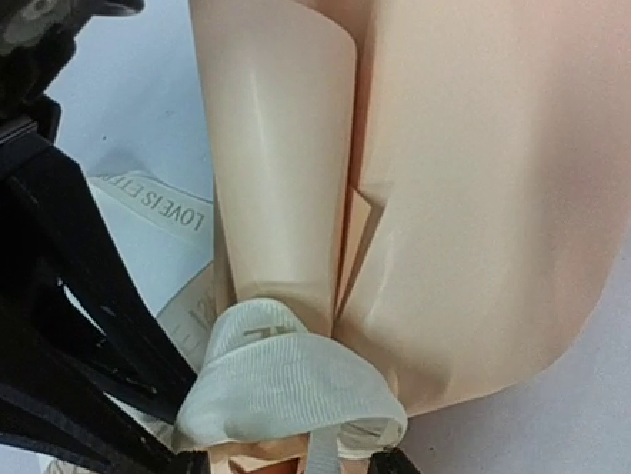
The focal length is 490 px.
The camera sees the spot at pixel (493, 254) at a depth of 4.4 in.
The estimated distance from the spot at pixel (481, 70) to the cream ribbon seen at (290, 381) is 3.3 in.
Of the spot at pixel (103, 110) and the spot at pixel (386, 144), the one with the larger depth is the spot at pixel (103, 110).
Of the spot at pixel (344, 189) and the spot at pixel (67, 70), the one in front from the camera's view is the spot at pixel (344, 189).
